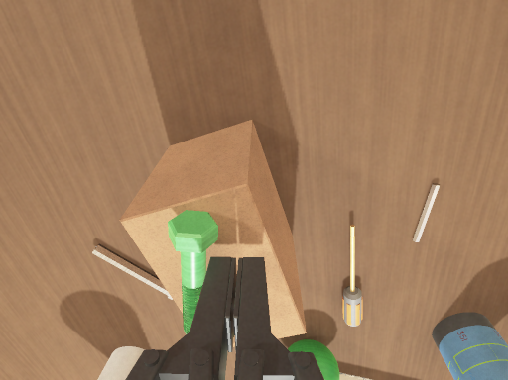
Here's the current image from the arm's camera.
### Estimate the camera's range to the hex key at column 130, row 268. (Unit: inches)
10.8 in

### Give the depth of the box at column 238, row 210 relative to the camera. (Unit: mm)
139 mm

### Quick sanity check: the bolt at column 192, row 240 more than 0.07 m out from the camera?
Yep

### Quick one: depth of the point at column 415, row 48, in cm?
18.9 cm

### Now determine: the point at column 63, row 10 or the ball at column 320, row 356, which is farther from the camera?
The ball at column 320, row 356

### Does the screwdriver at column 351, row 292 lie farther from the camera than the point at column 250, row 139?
Yep

